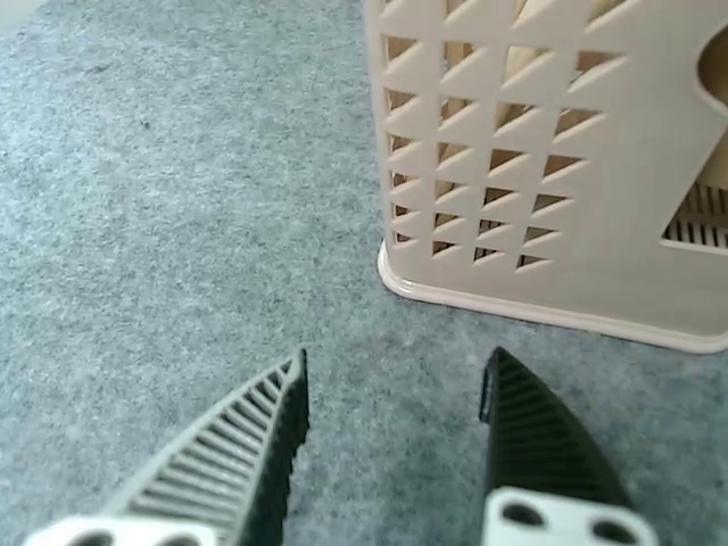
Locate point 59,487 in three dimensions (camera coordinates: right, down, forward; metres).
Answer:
(-0.103, 0.072, 0.175)

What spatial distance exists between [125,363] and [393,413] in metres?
0.104

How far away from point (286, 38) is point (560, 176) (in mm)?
222

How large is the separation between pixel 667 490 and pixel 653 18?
0.435ft

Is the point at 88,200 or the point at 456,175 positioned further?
the point at 88,200

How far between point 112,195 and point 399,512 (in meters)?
0.194

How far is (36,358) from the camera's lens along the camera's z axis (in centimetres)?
20.3

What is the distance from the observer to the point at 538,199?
0.493 feet

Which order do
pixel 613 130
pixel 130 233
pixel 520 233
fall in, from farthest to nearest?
pixel 130 233 → pixel 520 233 → pixel 613 130

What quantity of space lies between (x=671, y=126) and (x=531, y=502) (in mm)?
92

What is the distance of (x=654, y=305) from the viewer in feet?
0.554

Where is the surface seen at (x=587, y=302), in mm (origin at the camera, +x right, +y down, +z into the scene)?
(78, 9, 178)

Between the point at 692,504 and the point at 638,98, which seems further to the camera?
the point at 692,504

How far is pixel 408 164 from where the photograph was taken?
0.502 ft

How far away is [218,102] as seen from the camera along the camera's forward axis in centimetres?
27.7

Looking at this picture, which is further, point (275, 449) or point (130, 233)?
point (130, 233)

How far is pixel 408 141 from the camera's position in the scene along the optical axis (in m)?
0.150

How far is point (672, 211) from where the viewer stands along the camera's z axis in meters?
0.137

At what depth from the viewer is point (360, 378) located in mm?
184

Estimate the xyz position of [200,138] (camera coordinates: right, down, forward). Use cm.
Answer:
(-8.2, -7.1, 26.3)

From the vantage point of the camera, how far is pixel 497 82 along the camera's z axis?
0.406 ft

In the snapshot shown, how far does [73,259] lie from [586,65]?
215 millimetres

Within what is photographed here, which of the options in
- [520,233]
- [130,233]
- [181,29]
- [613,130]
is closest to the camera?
[613,130]
